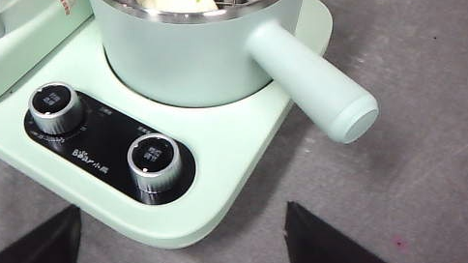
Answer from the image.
Distance from the jaw tips to the mint-green small steamer near (197, 43) along the approach axis? Use inches. Round it.
6
